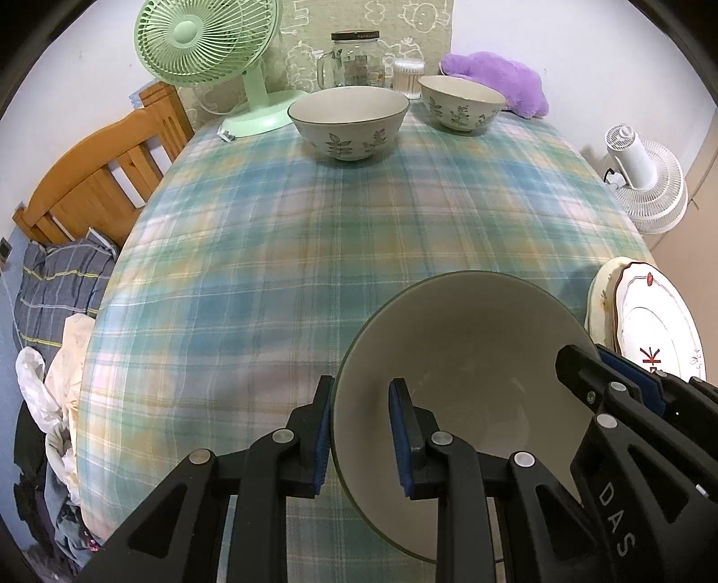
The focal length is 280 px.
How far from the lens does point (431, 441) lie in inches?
2.95

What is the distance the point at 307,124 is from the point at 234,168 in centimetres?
14.4

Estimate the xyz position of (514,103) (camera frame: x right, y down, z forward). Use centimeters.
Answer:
(28.9, -39.4, 34.7)

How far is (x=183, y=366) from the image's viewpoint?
17.6 cm

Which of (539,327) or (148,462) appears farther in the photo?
(148,462)

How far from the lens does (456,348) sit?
0.445 feet

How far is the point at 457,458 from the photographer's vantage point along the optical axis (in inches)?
2.62

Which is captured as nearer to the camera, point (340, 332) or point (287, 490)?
point (287, 490)

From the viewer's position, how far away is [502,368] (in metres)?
0.134

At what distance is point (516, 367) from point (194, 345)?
0.720ft

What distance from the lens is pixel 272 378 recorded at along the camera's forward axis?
172 mm

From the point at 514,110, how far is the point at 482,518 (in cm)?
60.6

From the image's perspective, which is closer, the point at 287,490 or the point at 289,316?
the point at 287,490

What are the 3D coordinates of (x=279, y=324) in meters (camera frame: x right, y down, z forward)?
(-0.058, 0.008, 0.189)

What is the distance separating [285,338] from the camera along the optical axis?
0.605 feet

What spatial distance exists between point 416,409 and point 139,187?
826 millimetres

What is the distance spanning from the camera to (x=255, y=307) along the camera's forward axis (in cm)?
19.6
